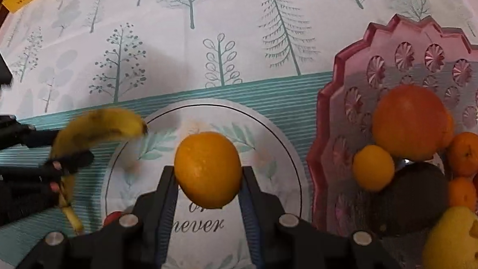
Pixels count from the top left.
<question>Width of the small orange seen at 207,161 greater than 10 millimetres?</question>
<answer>Yes.</answer>
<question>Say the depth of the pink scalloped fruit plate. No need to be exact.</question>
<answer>174 millimetres.</answer>
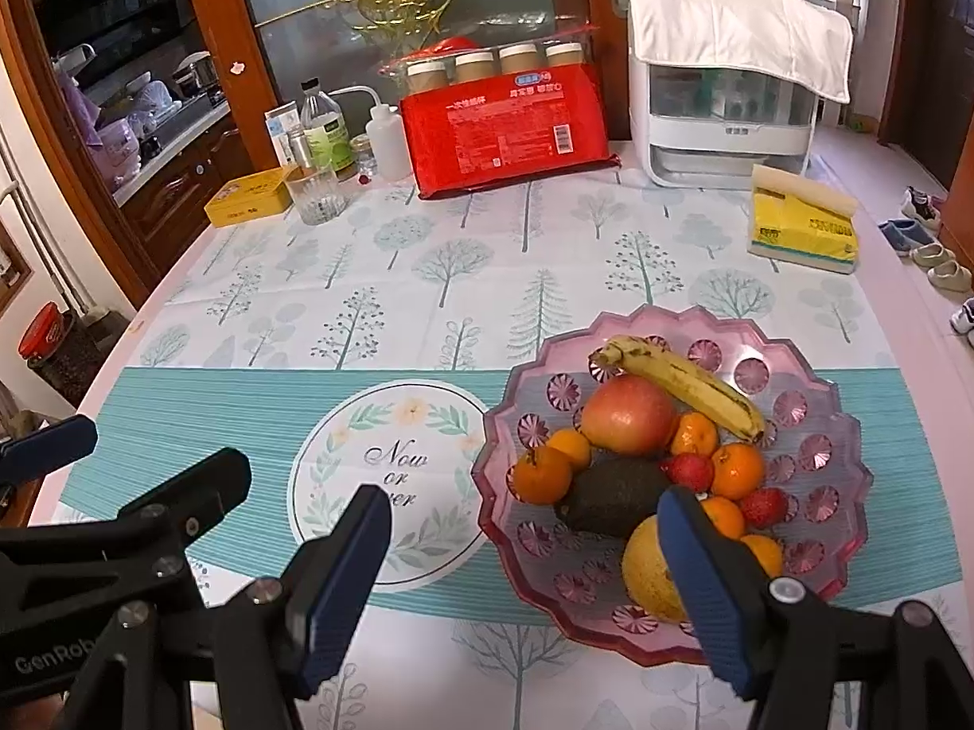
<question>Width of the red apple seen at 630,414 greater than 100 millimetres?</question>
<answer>No.</answer>
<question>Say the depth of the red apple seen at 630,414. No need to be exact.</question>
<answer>328 millimetres.</answer>
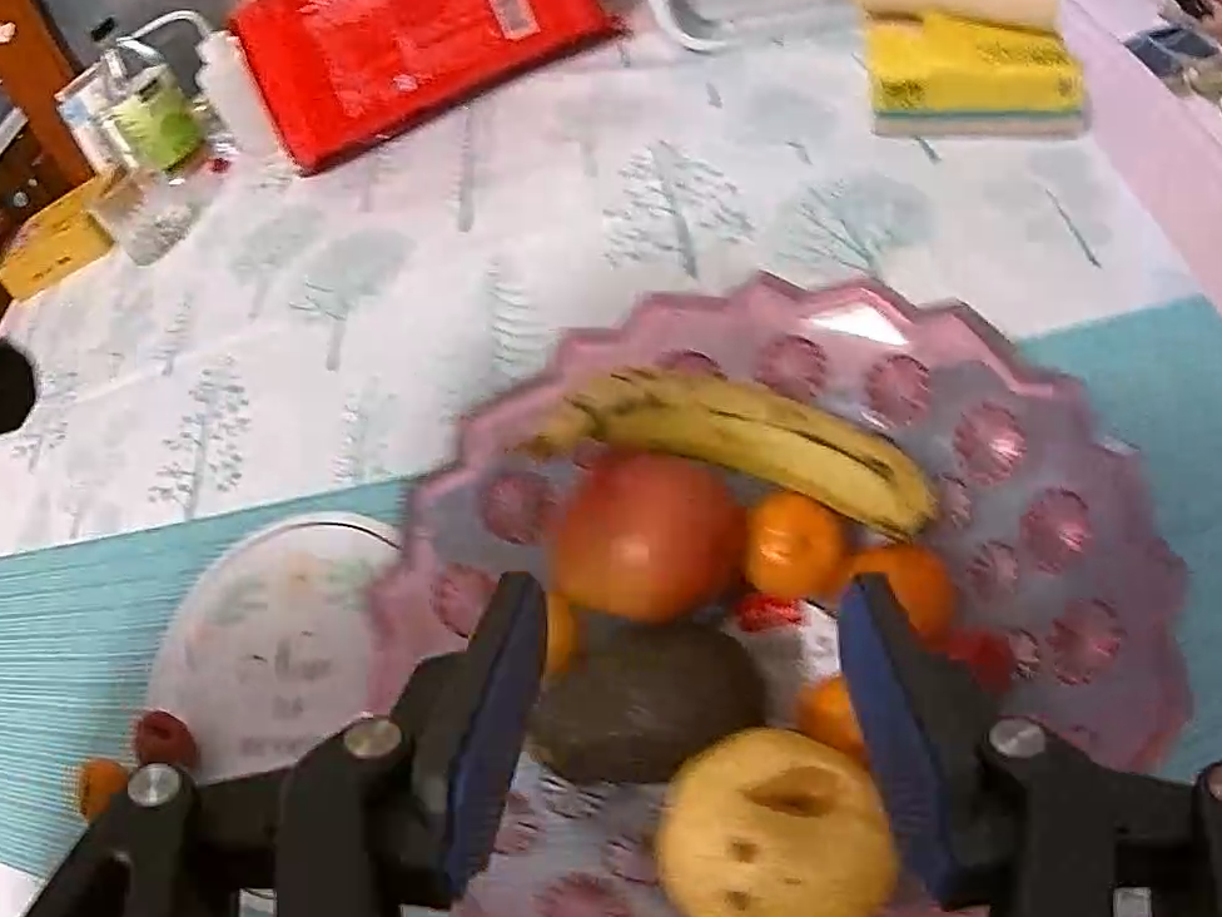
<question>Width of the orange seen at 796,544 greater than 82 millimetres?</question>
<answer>No.</answer>
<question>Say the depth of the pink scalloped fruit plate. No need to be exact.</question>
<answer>247 millimetres.</answer>
